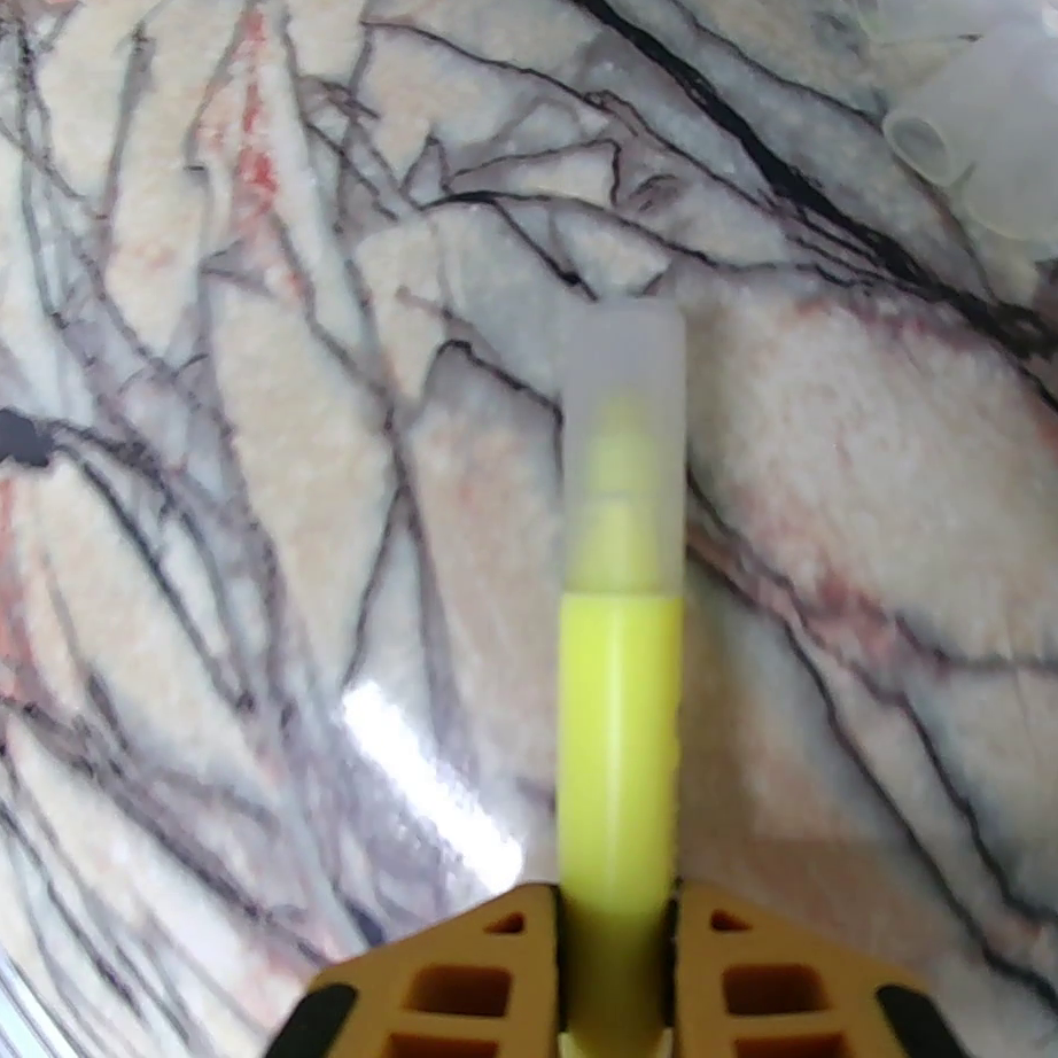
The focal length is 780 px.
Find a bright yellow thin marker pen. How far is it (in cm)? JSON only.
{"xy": [624, 398], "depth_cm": 9.6}
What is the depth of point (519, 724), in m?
0.108
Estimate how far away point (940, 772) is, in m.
0.097
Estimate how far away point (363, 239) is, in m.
0.127
